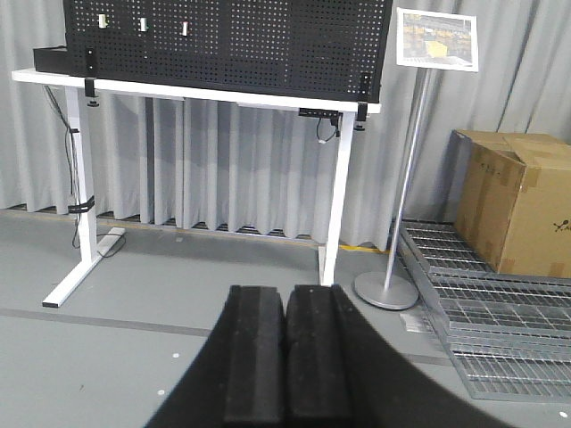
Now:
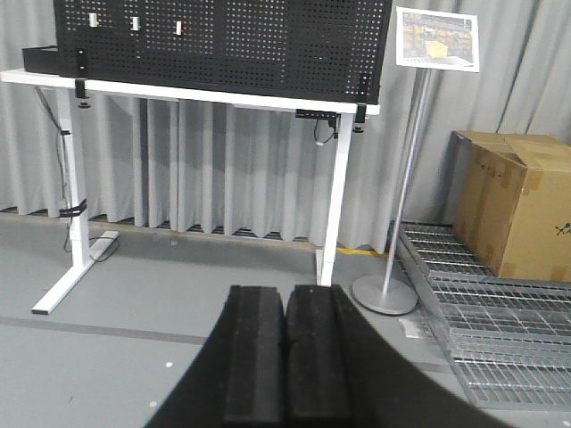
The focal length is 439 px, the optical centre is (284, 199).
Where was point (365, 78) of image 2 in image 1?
[366, 78]
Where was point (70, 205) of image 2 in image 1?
[78, 201]
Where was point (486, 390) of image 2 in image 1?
[485, 382]
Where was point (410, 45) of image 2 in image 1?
[411, 46]
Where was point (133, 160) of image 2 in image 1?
[139, 159]
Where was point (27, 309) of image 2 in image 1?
[37, 302]
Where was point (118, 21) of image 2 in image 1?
[126, 22]
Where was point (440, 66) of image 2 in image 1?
[440, 66]
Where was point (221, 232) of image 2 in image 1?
[225, 229]
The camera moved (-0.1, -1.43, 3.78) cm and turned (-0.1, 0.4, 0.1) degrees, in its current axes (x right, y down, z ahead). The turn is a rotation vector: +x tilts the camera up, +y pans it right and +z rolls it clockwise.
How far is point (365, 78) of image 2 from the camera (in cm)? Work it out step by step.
Match in image 1: (366, 78)
Lens distortion: small
Without the rotation = (366, 78) rotated by (0.1, -0.4, -0.1) degrees = (363, 77)
Parallax in x = 363 - 365 = -2 px, too small to triangulate
Depth ≈ 134.6 cm
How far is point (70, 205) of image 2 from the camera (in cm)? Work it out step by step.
Match in image 1: (78, 201)
Lens distortion: small
Without the rotation = (78, 201) rotated by (0.1, -0.4, -0.1) degrees = (74, 201)
Parallax in x = 74 - 70 = 4 px, too small to triangulate
Depth ≈ 174.3 cm
